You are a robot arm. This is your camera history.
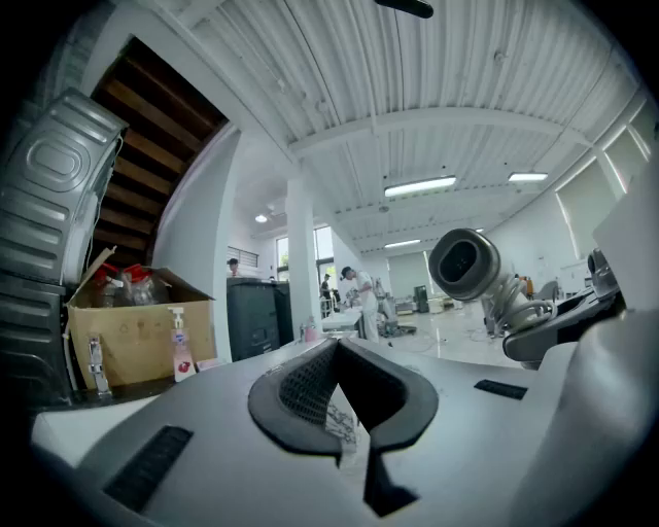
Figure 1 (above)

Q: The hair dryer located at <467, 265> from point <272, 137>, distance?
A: 178.6 cm
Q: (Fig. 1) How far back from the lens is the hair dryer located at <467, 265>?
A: 13.3 cm
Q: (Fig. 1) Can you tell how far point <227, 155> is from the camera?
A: 106.5 cm
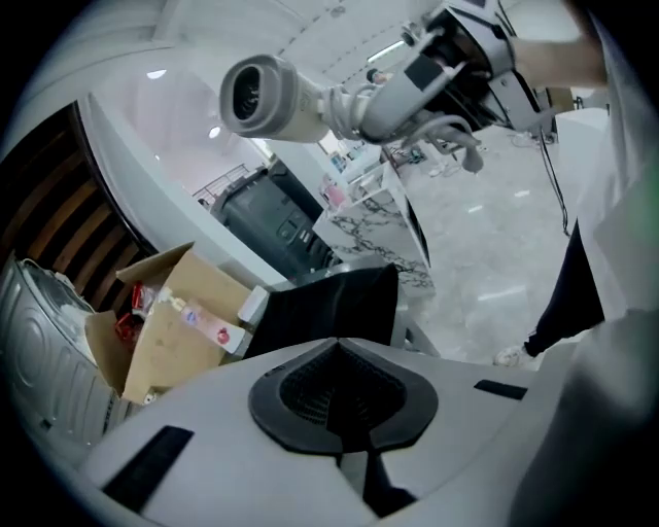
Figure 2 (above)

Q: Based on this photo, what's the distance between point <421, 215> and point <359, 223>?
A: 121.1 cm
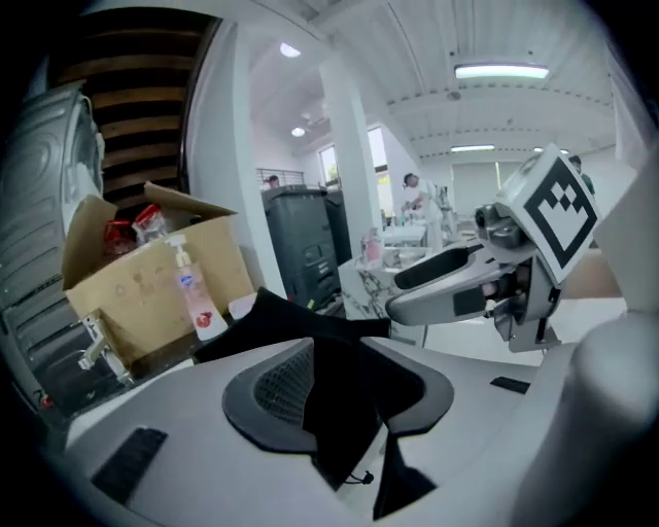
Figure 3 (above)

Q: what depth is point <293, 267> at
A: 101.0 cm
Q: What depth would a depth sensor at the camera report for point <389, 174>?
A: 452.6 cm
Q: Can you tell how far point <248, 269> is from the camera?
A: 81.9 cm
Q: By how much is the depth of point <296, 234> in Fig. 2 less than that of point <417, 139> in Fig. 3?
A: 187.0 cm
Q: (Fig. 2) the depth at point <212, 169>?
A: 413.8 cm
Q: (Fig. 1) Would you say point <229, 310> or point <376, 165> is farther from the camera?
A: Point <376, 165>
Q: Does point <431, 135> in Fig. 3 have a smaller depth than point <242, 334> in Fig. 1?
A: No
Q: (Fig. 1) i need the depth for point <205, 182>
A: 109.9 cm
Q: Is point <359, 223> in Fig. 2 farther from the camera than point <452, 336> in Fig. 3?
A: No
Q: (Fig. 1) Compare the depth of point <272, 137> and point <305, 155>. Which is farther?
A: Point <305, 155>
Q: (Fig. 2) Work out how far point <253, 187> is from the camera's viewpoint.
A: 95.2 cm
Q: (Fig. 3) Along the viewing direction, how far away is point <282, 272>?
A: 100.7 cm
